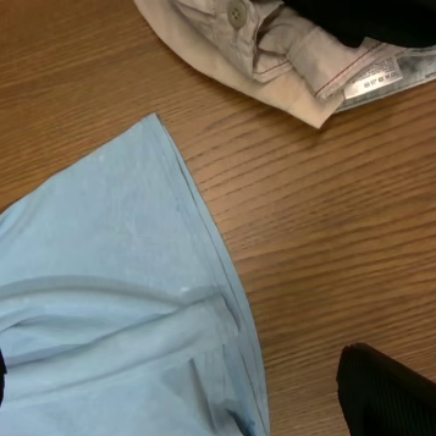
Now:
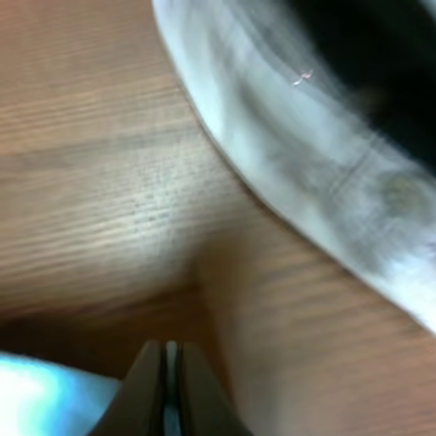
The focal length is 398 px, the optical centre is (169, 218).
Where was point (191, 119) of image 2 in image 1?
[152, 38]
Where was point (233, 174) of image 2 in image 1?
[181, 66]
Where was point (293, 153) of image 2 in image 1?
[194, 20]
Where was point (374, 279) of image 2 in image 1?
[260, 93]
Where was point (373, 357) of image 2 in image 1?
[286, 168]
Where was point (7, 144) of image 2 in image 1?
[43, 72]
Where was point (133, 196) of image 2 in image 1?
[121, 90]
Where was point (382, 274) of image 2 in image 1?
[261, 86]
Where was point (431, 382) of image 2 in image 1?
[329, 179]
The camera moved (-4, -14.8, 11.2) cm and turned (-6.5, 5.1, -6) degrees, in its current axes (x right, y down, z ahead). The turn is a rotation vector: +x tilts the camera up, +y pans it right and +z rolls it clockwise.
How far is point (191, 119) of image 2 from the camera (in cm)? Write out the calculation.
In image 1: (152, 38)
Lens distortion: small
Corrected for the turn = (152, 38) rotated by (6.5, -5.1, 6) degrees = (137, -24)
Disparity in y = -24 - 119 = -143 px
Pixels from centre = -24 - 218 = -242 px
Depth = (focal length * move down - pixels from centre * move ahead) / disparity = (398 * (-14.8) - (-242) * 11.2) / (-143) = (-5890.4 - (-2710.4)) / (-143) = -3180 / (-143) = 22.2 cm
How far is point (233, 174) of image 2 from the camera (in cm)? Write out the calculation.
In image 1: (181, 66)
Lens distortion: small
Corrected for the turn = (181, 66) rotated by (6.5, -5.1, 6) degrees = (164, 12)
Disparity in y = 12 - 174 = -162 px
Pixels from centre = 12 - 218 = -206 px
Depth = (focal length * move down - pixels from centre * move ahead) / disparity = (398 * (-14.8) - (-206) * 11.2) / (-162) = (-5890.4 - (-2307.2)) / (-162) = -3583.2 / (-162) = 22.1 cm
